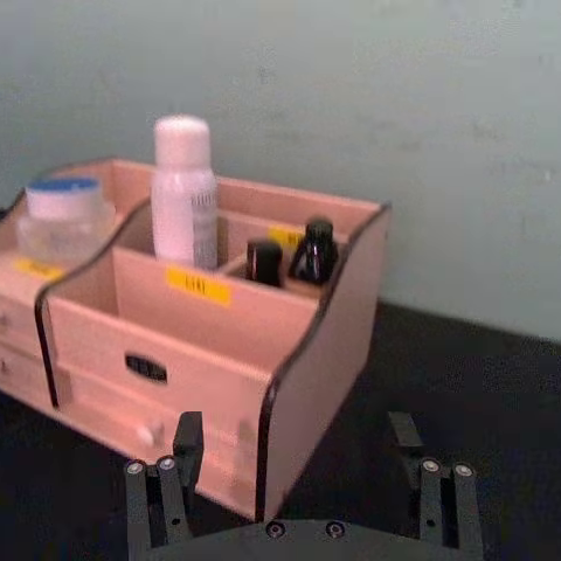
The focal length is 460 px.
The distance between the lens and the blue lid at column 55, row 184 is 0.34 m.
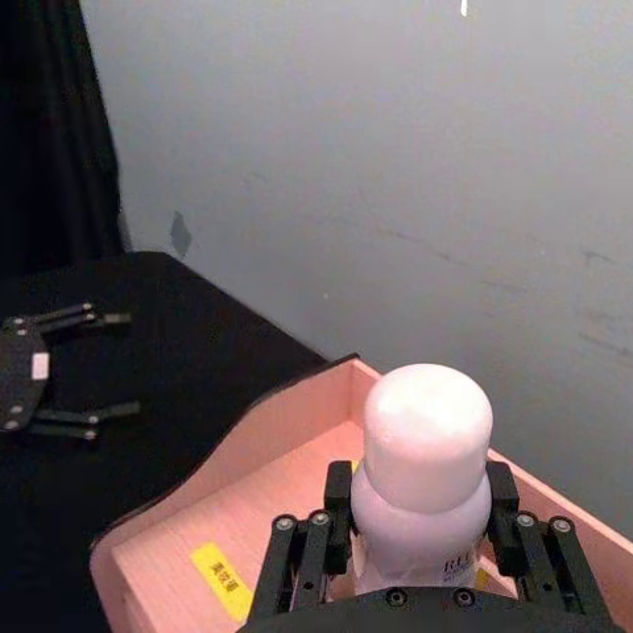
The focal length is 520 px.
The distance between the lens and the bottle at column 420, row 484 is 0.12 m.
